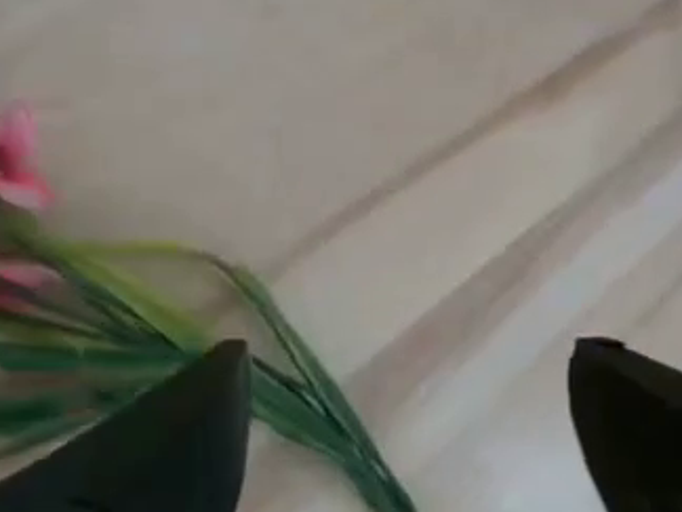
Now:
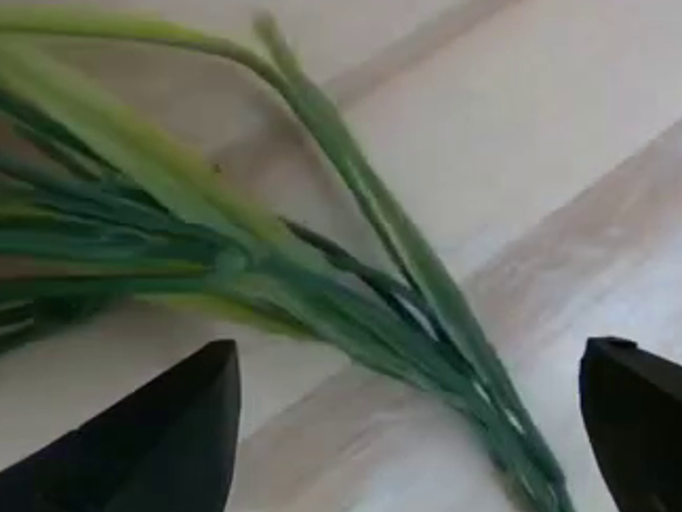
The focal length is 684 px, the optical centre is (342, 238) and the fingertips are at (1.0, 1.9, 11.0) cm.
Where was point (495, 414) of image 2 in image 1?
[366, 466]
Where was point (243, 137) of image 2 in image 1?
[207, 302]
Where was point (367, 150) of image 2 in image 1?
[280, 305]
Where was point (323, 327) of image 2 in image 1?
[256, 412]
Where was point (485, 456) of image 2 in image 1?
[364, 498]
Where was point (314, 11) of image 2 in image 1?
[251, 235]
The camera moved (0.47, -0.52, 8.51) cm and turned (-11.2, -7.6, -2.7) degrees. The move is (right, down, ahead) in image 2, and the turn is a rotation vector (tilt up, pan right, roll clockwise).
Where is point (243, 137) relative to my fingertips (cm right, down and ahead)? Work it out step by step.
In image 1: (207, 302)
Lens distortion: small
Without the rotation = (207, 302) rotated by (11.2, 7.6, 2.7) degrees = (300, 164)
Shift in x = 300 - 243 = 57 px
Pixels from centre = 300 - 342 = -42 px
Depth = (focal length * move right - pixels from centre * move ahead) / shift = (684 * 0.47 - (-42) * 8.51) / 57 = (321.48 - (-357.42)) / 57 = 678.9 / 57 = 11.9 cm
Right of the camera = (x - centre x) * depth / focal length = (243 - 342) * 11.9 / 684 = -1.7 cm
Down from the camera = (y - centre y) * depth / focal length = (137 - 238) * 11.9 / 684 = -1.8 cm
From the fingertips = (right, down, depth) - fingertips = (-1.7, -1.8, 11.9) - (1.0, 1.9, 11.0) = (-2.7, -3.7, 0.9) cm
Is that point where the fingertips would close? no
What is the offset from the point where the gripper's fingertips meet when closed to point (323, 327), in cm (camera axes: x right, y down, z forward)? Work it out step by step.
In image 1: (256, 412)
Lens distortion: small
Without the rotation = (256, 412) rotated by (11.2, 7.6, 2.7) degrees = (344, 272)
Shift in y = 272 - 327 = -55 px
Pixels from centre = 272 - 238 = 34 px
Depth = (focal length * move down - pixels from centre * move ahead) / shift = (684 * (-0.52) - 34 * 8.51) / (-55) = (-355.68 - 289.34) / (-55) = -645.02 / (-55) = 11.7 cm
Right of the camera = (x - centre x) * depth / focal length = (323 - 342) * 11.7 / 684 = -0.3 cm
Down from the camera = (y - centre y) * depth / focal length = (327 - 238) * 11.7 / 684 = 1.5 cm
From the fingertips = (right, down, depth) - fingertips = (-0.3, 1.5, 11.7) - (1.0, 1.9, 11.0) = (-1.3, -0.4, 0.7) cm
Is that point where the fingertips would close? maybe
